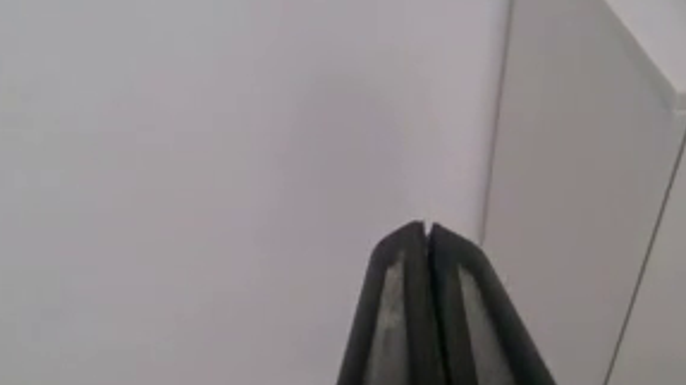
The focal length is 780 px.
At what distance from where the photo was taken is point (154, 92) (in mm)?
626

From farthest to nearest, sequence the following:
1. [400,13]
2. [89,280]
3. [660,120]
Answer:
[89,280]
[400,13]
[660,120]

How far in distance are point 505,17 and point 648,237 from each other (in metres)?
0.279

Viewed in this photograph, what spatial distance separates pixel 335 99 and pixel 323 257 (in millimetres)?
167

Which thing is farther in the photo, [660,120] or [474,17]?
[474,17]

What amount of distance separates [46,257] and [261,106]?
0.817 feet

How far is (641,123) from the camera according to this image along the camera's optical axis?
382 mm

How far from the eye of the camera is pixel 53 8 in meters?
0.580

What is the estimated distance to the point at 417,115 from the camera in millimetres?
658

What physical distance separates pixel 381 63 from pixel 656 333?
0.306m

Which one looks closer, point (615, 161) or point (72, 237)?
point (615, 161)

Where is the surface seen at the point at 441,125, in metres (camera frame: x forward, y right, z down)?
(0.665, 0.082, -0.054)

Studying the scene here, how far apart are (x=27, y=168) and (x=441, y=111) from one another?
1.121 ft

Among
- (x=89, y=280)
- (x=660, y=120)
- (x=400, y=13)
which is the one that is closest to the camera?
(x=660, y=120)

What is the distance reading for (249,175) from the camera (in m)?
0.680

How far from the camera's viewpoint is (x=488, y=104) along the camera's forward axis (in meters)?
0.656

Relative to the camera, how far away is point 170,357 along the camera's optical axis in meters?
0.810

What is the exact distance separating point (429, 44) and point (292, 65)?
0.106 m

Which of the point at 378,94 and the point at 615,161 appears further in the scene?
the point at 378,94

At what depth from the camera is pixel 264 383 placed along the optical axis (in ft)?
2.794

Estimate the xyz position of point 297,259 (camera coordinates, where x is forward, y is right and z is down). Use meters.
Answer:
(0.741, -0.042, 0.064)

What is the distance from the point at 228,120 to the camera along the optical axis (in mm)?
646

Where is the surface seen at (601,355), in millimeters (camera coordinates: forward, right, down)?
(450, 152, 95)
